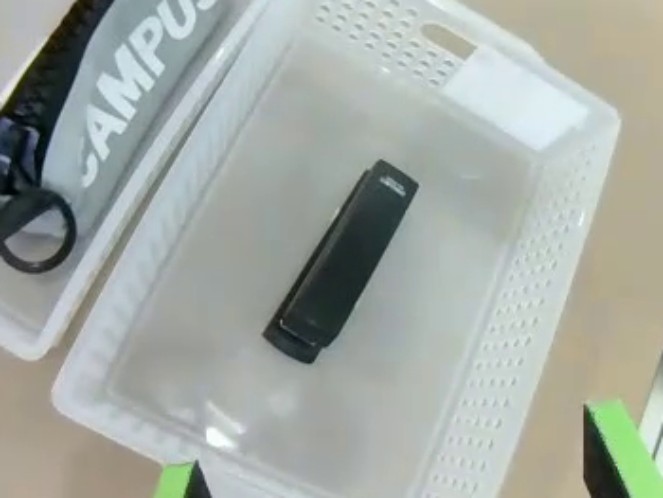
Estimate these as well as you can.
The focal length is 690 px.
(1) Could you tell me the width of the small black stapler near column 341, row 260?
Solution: 3.3 cm
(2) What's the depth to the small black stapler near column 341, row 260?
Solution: 35.5 cm
